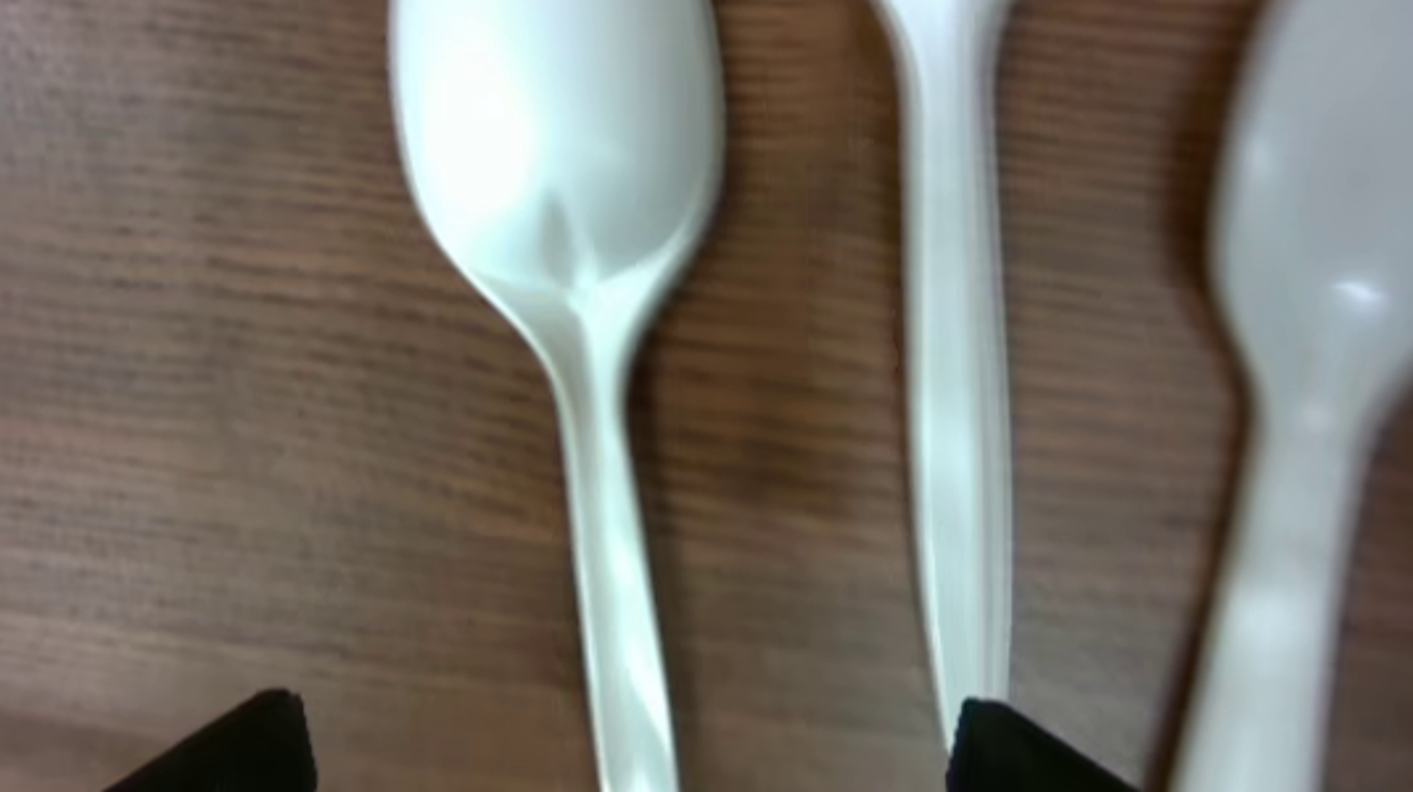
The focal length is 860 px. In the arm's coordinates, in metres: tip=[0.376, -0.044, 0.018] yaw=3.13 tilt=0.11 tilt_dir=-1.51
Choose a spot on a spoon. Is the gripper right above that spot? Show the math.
Spoon: at (1350, 225)
Where the gripper would land: (630, 599)
Error right in the picture ≈ 0.087 m
Error up in the picture ≈ 0.053 m
Picture right, in the arm's axes = (cos(yaw), sin(yaw)) = (cos(3.13), sin(3.13)) = (-1.000, 0.012)
Picture up, in the arm's axes = (-sin(yaw), cos(yaw)) = (-0.012, -1.000)
Move = error right * picture right + error up * picture up = 0.087 * (-1.000, 0.012) + 0.053 * (-0.012, -1.000) = (-0.088, -0.052) m
Target = tip + move = (0.376, -0.044) + (-0.088, -0.052) = (0.288, -0.096) m
Distance to move = sqrt((-0.088)^2 + (-0.052)^2) = 0.102 m
Lined up (within 0.02 m)? 0.102 >= 0.02, so no
